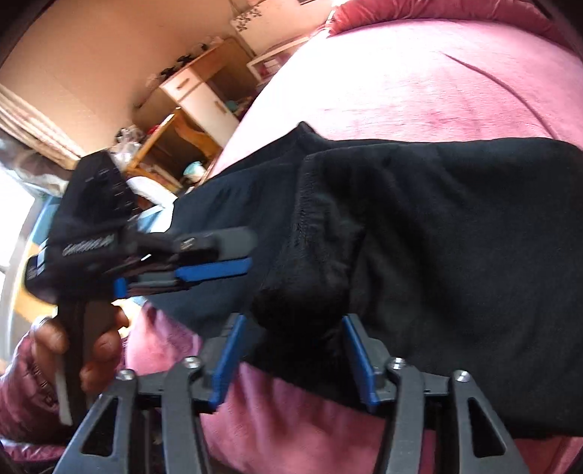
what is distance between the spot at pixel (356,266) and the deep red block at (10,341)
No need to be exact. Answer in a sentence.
I can't tell, because I don't see any deep red block.
